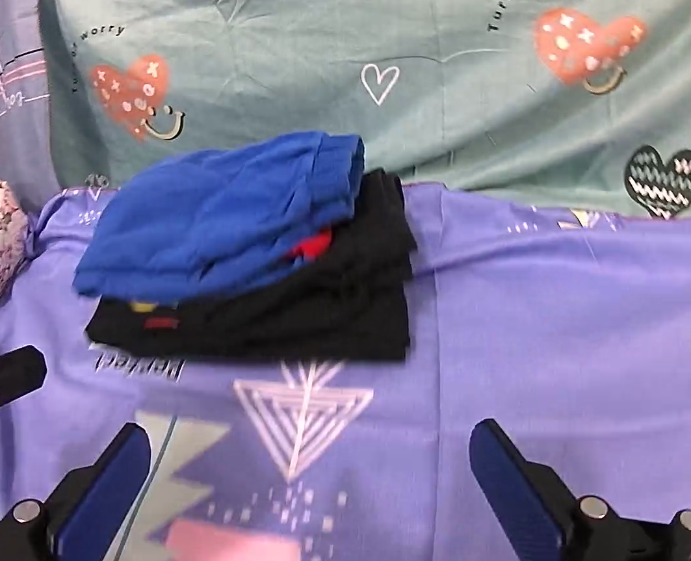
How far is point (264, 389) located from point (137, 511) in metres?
0.137

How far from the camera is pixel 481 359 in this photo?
0.979 ft

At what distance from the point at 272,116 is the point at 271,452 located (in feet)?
1.263

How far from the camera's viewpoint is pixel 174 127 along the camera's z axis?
1.611 feet

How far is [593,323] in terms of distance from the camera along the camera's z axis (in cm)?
31.0

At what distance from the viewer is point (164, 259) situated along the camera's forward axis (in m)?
0.271

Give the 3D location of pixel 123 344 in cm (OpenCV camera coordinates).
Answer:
(-17.9, 5.0, 28.4)

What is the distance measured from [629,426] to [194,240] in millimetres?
365

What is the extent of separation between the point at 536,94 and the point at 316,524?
46.7cm

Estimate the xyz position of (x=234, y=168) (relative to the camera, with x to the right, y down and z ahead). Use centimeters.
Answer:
(-10.0, -10.5, 35.0)

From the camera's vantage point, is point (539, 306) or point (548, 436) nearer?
point (548, 436)

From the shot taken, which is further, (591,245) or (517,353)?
(591,245)

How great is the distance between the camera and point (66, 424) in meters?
0.275

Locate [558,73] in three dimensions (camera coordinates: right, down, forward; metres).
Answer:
(0.245, -0.239, 0.366)

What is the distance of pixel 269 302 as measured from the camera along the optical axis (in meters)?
0.263

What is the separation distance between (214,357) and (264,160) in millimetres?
172

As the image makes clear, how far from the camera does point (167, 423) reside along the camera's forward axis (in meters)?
0.280

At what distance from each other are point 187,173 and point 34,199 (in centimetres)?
40.5

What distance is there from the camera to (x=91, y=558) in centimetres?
5.7

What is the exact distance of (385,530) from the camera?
0.208 meters

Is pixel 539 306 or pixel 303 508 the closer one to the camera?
pixel 303 508
